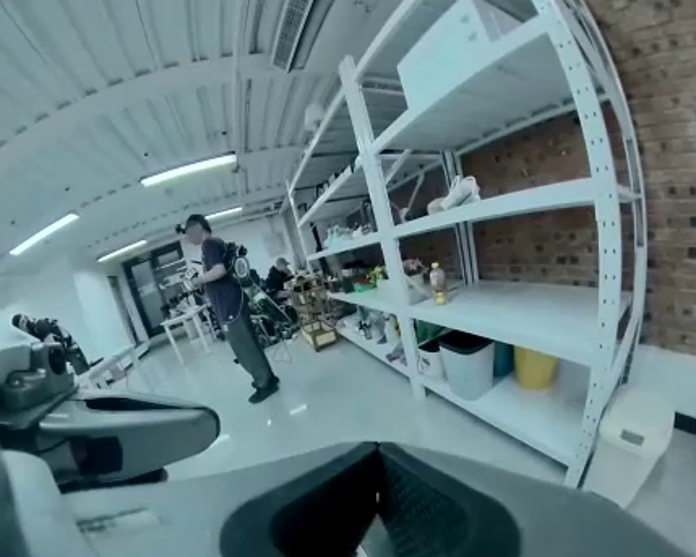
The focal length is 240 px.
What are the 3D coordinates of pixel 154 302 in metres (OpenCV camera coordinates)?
(-4.728, 0.414, 5.305)

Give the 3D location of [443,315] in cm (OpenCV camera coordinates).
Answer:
(41.5, 15.5, 100.1)

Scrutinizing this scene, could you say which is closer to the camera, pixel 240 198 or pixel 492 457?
pixel 492 457

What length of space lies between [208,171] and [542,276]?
4.66 m

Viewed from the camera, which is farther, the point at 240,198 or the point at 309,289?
the point at 240,198

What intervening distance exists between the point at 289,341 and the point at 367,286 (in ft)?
5.46

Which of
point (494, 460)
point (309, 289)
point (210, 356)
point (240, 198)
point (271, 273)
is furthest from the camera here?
point (240, 198)

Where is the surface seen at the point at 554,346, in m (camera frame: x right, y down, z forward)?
(0.586, 0.174, 0.536)

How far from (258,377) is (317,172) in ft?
6.69

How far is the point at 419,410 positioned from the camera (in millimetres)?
1247

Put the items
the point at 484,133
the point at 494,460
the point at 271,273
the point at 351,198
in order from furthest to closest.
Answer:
the point at 271,273 → the point at 351,198 → the point at 484,133 → the point at 494,460

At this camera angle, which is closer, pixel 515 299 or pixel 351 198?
pixel 515 299

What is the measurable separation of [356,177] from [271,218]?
14.980ft

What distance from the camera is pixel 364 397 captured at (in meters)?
1.55

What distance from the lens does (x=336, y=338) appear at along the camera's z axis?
2758mm

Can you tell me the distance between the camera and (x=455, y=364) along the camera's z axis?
0.96 metres

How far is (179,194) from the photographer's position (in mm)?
4167

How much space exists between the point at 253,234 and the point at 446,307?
535.0 centimetres

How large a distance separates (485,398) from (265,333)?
2960 mm

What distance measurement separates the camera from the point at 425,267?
2005mm

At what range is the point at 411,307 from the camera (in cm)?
123.5

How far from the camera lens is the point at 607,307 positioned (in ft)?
1.26

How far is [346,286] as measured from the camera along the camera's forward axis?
222.9 cm
